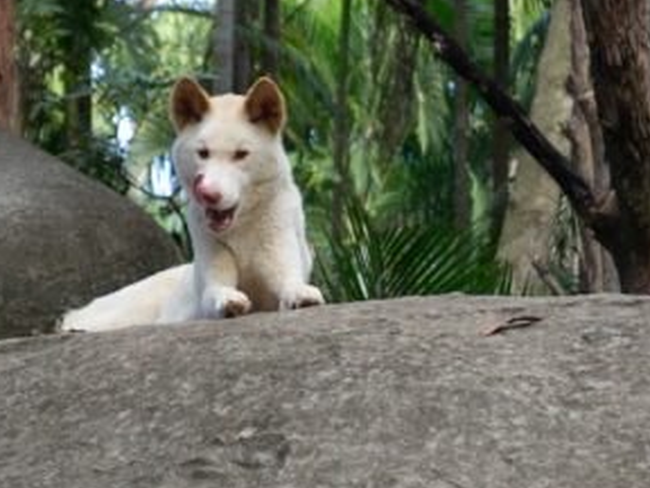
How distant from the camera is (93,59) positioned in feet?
47.2

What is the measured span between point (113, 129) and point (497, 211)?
3742mm

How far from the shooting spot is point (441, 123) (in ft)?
82.6

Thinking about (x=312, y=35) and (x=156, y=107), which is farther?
(x=312, y=35)

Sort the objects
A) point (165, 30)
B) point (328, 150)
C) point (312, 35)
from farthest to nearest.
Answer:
1. point (165, 30)
2. point (312, 35)
3. point (328, 150)

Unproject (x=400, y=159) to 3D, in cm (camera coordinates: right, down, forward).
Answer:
(103, -117, 2581)

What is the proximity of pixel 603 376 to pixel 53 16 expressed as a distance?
9.32 meters

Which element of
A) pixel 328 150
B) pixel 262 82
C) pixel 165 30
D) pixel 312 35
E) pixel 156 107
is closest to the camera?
pixel 262 82

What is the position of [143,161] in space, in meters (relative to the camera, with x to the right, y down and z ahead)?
(-1.91, -0.86, 19.50)

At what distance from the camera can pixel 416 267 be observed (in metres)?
8.28

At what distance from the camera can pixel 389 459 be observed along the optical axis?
4311 mm

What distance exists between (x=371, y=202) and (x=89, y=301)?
16.4 metres

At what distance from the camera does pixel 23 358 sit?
524cm

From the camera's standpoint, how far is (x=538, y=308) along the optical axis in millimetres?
4984

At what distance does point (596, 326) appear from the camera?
189 inches

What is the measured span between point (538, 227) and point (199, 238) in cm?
801

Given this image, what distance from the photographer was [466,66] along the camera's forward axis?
6.18m

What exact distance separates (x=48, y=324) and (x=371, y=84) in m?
13.3

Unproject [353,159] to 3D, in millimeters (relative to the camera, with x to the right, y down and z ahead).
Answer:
(417, -1264, 27914)

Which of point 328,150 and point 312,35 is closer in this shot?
point 328,150

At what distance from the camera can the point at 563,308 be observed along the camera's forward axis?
4970mm

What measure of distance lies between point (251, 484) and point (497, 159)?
43.7 ft
